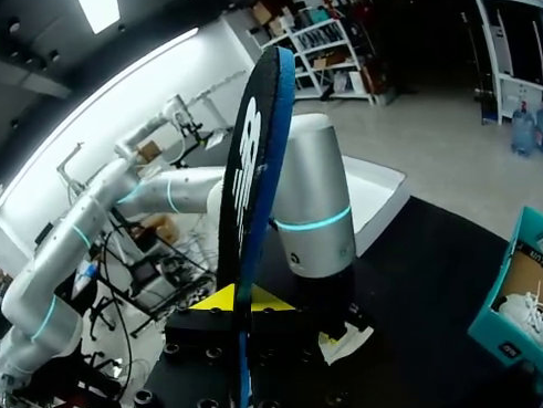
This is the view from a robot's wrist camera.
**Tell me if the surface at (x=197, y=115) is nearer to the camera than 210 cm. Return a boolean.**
false

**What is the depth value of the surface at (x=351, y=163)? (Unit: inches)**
34.7 in.

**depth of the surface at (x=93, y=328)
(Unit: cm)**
Its depth is about 202.0 cm.

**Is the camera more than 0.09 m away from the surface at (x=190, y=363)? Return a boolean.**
false

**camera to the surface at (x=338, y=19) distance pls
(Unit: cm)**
Depth: 238.3 cm.

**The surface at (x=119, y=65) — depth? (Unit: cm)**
I'd say 317.8 cm.

